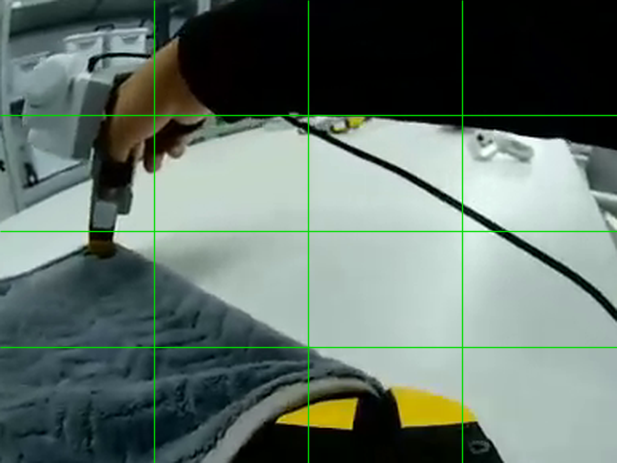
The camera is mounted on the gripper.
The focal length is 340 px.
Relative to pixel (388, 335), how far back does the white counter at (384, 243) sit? Roughly 10.6 cm
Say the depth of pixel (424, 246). Roughly 26.6 cm
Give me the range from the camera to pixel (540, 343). Roughly 14.4 cm
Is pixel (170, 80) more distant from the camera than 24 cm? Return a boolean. False
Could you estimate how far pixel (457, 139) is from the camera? Roughly 77.7 cm
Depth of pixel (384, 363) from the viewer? Roughly 15.8 cm
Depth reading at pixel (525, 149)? Roughly 51.9 cm
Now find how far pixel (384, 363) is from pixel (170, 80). Roughly 20.7 cm
